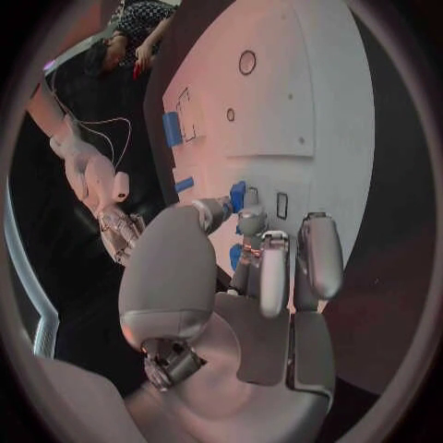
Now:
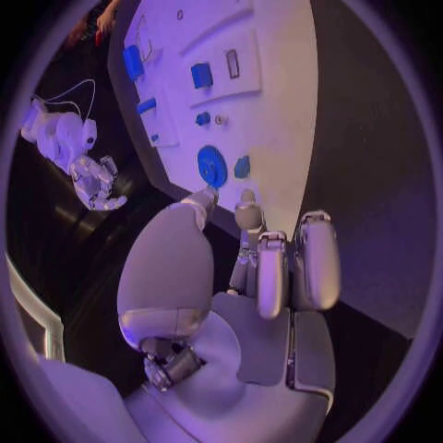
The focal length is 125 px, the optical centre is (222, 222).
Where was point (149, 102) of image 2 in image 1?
[187, 182]
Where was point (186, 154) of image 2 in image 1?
[217, 238]
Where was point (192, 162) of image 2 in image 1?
[222, 247]
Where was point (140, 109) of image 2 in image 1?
[177, 188]
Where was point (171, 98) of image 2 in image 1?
[210, 188]
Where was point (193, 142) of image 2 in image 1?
[226, 235]
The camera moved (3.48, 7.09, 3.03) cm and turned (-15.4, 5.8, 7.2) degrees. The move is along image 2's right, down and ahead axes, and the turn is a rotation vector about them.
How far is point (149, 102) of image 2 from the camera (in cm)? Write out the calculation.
Match in image 1: (187, 182)
Lens distortion: too large to triangulate
Estimated depth ≈ 17.1 cm
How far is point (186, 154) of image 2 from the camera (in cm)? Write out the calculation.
Match in image 1: (217, 238)
Lens distortion: too large to triangulate
Estimated depth ≈ 23.9 cm
